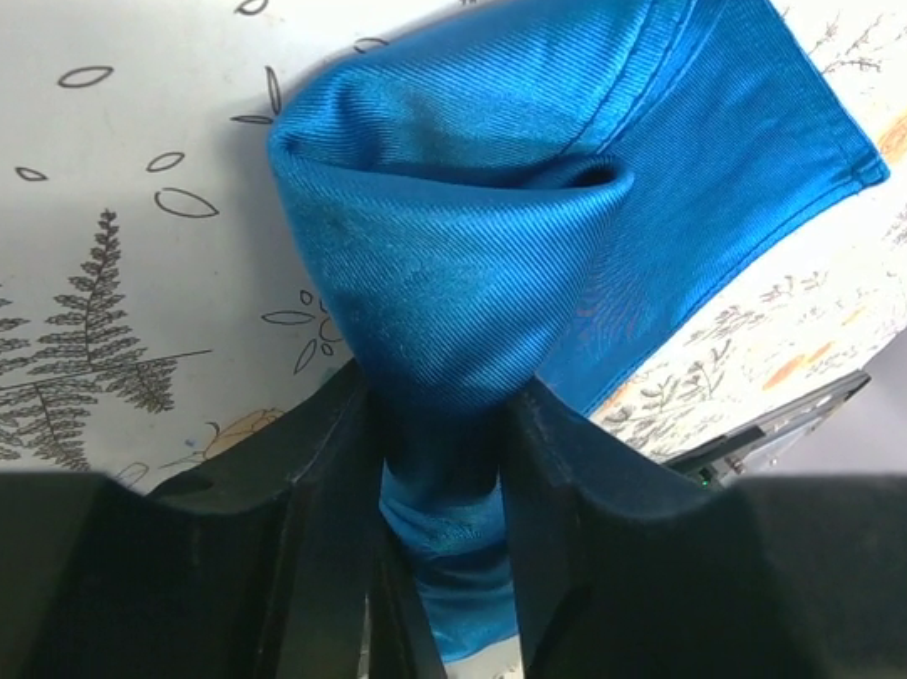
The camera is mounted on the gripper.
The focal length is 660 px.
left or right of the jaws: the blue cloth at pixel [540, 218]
Right.

